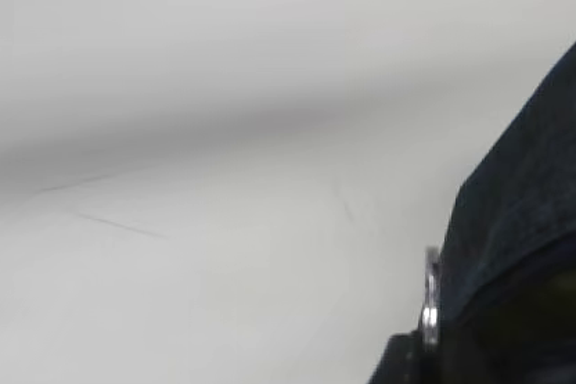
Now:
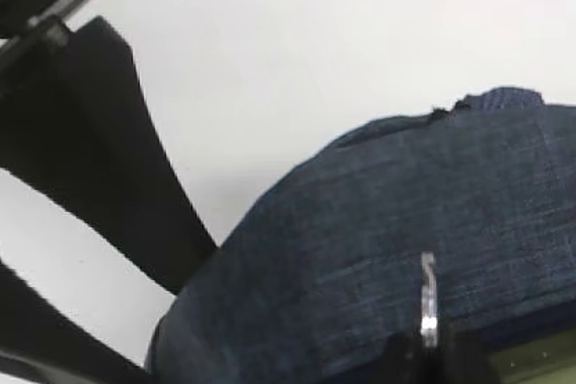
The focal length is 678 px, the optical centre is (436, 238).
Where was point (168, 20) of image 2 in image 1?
[377, 87]
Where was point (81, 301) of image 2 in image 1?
[338, 335]
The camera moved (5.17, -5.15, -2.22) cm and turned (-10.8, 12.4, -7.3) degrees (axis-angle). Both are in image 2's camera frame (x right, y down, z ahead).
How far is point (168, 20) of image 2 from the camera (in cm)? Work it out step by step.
Match in image 1: (377, 87)
Lens distortion: small
Without the rotation = (377, 87) rotated by (10.8, -12.4, 7.3) degrees = (246, -82)
Parallax in y = -82 - 20 = -102 px
Pixels from centre = -82 - 238 = -320 px
Depth = (focal length · move down - pixels from centre · move ahead) / parallax = (678 · (-5.15) - (-320) · (-2.22)) / (-102) = (-3491.7 - 710.4) / (-102) = -4202.1 / (-102) = 41.2 cm
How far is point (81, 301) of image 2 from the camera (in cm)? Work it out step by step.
Match in image 1: (338, 335)
Lens distortion: small
Without the rotation = (338, 335) rotated by (10.8, -12.4, 7.3) degrees = (178, 185)
Parallax in y = 185 - 301 = -116 px
Pixels from centre = 185 - 238 = -53 px
Depth = (focal length · move down - pixels from centre · move ahead) / parallax = (678 · (-5.15) - (-53) · (-2.22)) / (-116) = (-3491.7 - 117.66) / (-116) = -3609.36 / (-116) = 31.1 cm
